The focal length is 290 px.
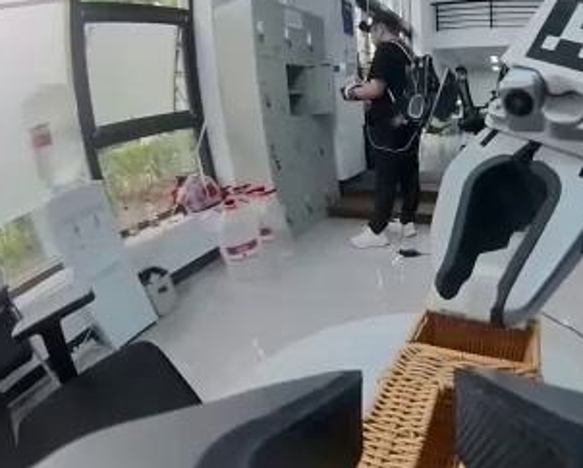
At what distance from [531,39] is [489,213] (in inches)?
4.40

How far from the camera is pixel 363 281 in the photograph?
1.814 meters

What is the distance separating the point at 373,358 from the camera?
371 millimetres

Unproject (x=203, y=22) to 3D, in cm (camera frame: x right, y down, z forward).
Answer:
(-84.2, -168.0, 219.2)

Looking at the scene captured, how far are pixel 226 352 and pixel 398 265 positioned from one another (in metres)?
1.186

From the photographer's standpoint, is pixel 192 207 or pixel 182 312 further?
pixel 192 207

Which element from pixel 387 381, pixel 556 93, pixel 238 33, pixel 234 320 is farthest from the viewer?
pixel 238 33

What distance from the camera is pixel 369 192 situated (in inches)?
119.00

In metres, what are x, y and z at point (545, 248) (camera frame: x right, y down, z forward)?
(0.111, 0.008, 0.096)

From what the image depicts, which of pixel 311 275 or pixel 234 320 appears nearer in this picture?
pixel 234 320

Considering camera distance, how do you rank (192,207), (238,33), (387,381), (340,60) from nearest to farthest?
(387,381) → (238,33) → (192,207) → (340,60)

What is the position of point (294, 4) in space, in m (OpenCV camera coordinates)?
(-0.153, -2.426, 2.734)

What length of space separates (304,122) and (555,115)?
8.531 feet

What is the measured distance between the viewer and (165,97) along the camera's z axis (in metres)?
2.413

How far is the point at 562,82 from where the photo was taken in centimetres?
9.1

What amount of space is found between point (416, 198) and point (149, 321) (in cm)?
210.4

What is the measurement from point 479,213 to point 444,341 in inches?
6.97

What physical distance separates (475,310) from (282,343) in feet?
4.497

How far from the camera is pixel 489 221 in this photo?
156mm

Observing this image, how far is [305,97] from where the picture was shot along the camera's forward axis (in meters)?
2.512

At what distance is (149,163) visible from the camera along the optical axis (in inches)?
95.50

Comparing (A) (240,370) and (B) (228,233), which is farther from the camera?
(B) (228,233)

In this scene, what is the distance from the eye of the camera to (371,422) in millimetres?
197
